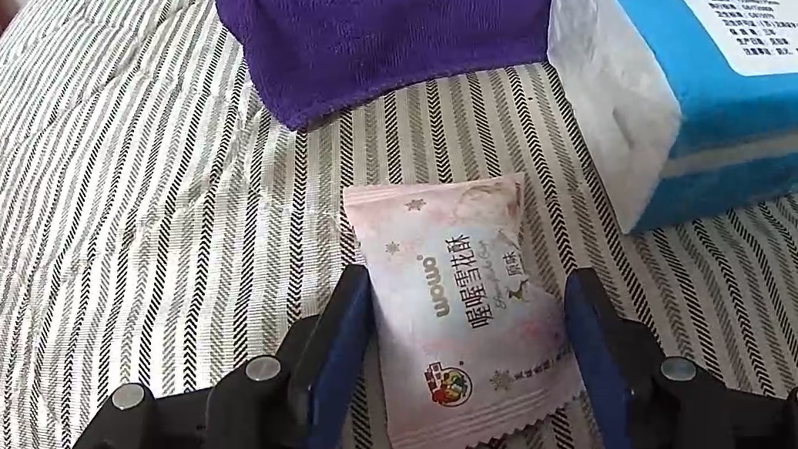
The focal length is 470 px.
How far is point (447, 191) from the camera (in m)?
0.134
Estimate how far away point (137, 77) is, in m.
0.180
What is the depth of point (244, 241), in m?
0.133
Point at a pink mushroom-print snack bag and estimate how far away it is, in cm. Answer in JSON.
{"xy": [475, 351], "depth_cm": 10.7}
